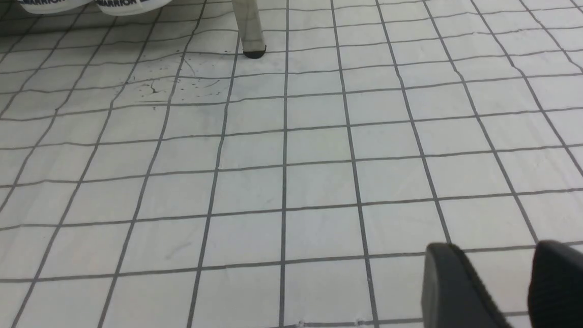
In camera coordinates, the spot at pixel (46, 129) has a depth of 38.5 cm.
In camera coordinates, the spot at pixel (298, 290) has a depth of 25.5 cm.
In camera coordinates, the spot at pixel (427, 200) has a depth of 29.2 cm.
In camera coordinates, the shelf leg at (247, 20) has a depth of 41.6 cm.
